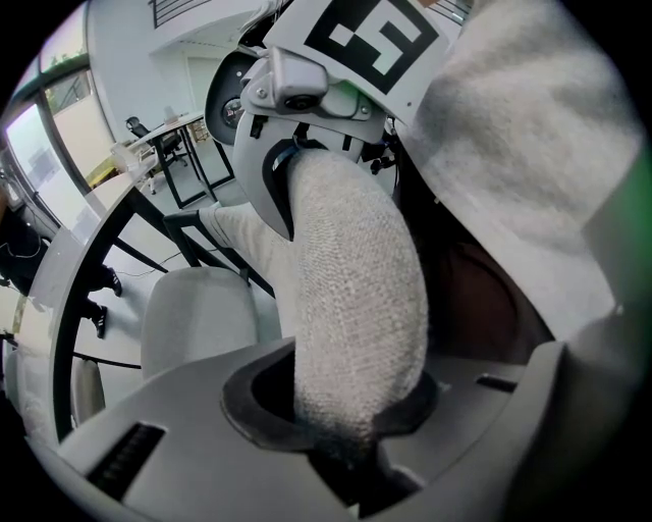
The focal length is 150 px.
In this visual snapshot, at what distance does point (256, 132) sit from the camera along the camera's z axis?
0.098 metres

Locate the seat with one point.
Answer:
[194, 317]

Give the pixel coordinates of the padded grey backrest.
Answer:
(357, 296)

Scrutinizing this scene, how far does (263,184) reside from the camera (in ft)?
0.402

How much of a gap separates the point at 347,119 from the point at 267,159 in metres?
0.080

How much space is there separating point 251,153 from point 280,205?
0.175 feet

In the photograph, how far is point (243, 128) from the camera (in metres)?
0.095

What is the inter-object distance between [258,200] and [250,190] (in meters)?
0.012

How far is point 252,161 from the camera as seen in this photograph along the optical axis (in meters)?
0.110

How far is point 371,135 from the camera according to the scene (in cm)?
11.7

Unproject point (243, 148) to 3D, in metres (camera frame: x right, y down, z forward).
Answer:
(-0.068, -0.095, 0.103)

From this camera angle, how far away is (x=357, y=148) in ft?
0.408

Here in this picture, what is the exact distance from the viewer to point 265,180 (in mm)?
122

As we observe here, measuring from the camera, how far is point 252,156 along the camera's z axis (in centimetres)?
10.7

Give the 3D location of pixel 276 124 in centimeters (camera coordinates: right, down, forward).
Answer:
(-4.0, -11.3, 9.9)

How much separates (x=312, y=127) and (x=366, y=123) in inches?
1.97
